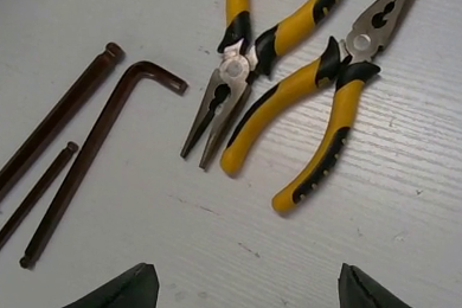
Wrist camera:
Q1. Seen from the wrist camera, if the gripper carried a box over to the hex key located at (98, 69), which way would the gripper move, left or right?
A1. Left.

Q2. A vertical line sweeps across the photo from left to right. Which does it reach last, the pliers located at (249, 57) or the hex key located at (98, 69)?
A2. The pliers.

